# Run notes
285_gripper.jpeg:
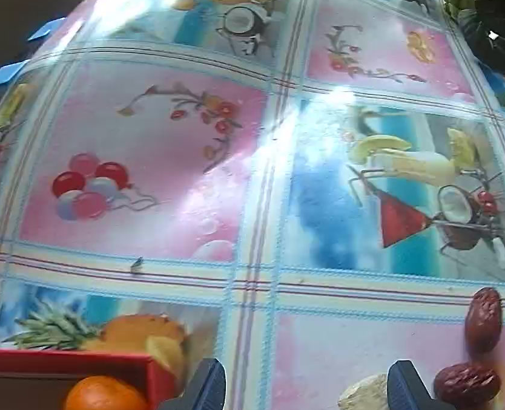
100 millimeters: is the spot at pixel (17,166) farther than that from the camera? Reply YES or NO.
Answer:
YES
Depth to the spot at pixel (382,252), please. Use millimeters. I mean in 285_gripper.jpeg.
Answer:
166 millimeters
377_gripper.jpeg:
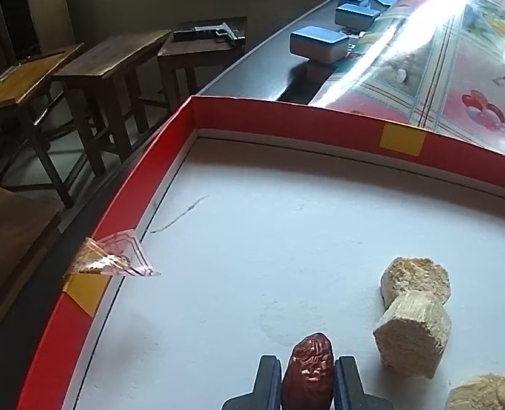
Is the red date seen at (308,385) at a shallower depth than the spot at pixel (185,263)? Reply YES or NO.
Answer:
YES
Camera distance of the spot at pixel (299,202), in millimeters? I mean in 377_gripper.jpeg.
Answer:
189 millimeters
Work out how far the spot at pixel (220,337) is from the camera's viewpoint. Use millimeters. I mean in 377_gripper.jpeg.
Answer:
139 millimeters
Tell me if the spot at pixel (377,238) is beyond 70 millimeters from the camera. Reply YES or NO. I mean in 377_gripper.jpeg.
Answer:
YES
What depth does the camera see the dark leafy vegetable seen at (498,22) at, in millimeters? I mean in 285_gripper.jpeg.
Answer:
257 millimeters
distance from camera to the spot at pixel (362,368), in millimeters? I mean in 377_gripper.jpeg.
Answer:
127 millimeters
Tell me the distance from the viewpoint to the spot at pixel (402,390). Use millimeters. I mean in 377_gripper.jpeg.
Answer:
119 millimeters
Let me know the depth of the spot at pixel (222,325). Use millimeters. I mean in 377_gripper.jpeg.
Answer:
142 millimeters
